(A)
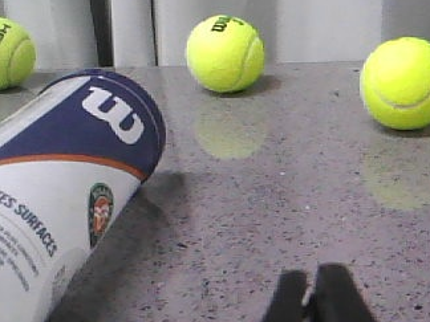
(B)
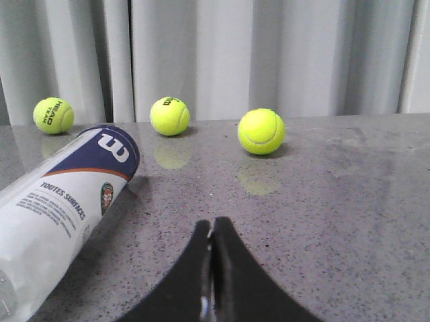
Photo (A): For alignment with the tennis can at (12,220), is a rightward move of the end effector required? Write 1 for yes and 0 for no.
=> 0
